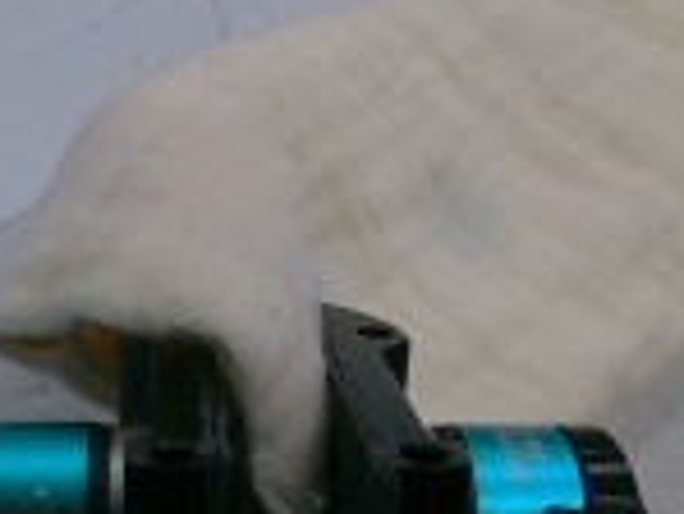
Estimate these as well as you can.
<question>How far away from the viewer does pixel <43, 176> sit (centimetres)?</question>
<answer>About 15.2 cm.</answer>
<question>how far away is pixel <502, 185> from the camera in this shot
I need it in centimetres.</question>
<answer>About 14.0 cm.</answer>
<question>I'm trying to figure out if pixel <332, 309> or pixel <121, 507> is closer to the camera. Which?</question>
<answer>Pixel <121, 507>.</answer>
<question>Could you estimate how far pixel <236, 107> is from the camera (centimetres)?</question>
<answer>About 12.1 cm.</answer>
